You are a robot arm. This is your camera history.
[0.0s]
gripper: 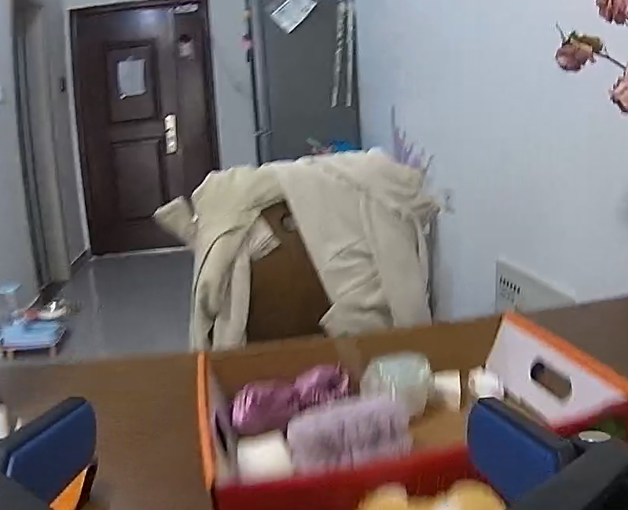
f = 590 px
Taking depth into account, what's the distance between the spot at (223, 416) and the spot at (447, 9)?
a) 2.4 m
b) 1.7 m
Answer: b
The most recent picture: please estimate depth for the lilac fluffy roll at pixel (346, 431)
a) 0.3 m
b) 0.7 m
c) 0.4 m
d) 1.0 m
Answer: c
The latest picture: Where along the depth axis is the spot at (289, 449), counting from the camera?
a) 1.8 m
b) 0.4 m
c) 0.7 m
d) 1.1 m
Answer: b
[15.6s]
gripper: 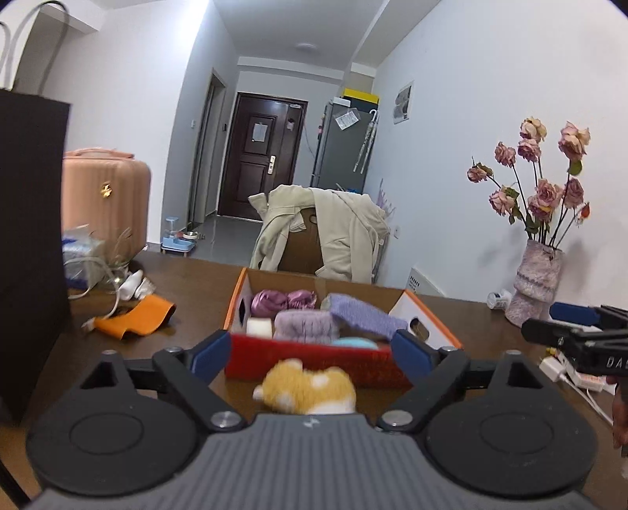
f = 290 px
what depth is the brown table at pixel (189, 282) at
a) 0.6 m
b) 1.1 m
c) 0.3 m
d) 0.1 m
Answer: a
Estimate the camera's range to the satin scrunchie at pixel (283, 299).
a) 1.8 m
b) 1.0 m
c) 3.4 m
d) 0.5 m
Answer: d
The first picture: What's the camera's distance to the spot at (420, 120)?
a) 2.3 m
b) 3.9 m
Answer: a
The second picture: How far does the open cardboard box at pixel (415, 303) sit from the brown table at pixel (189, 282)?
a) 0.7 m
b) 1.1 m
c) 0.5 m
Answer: c
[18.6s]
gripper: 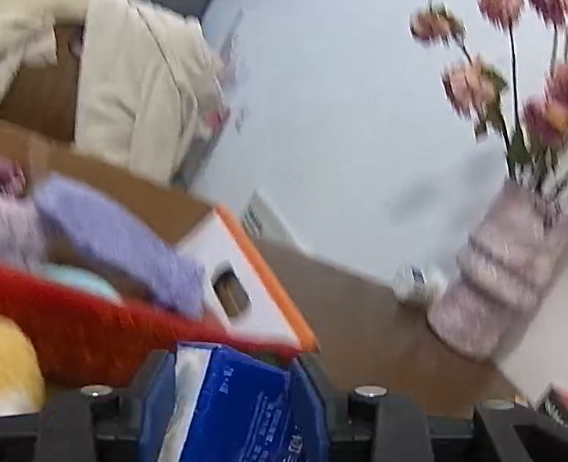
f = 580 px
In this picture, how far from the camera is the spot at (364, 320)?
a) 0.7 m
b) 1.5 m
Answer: a
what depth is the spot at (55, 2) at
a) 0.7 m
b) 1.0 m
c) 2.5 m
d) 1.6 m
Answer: b
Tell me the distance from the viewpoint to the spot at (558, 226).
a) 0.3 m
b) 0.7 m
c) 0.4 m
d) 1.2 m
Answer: b
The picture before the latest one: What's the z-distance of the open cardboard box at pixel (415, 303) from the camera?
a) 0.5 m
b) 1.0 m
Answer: a
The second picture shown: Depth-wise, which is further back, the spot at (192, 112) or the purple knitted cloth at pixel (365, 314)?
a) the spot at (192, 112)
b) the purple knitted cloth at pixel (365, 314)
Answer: a
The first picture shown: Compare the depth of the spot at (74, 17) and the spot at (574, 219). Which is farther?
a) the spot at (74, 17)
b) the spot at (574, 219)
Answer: a
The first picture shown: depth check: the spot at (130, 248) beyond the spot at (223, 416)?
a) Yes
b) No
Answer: a
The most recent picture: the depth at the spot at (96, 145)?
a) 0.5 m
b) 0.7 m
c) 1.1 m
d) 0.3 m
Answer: c
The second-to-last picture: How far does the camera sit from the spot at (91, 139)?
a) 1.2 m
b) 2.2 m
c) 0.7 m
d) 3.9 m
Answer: b
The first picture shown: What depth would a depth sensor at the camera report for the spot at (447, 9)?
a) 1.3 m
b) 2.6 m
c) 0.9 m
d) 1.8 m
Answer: d
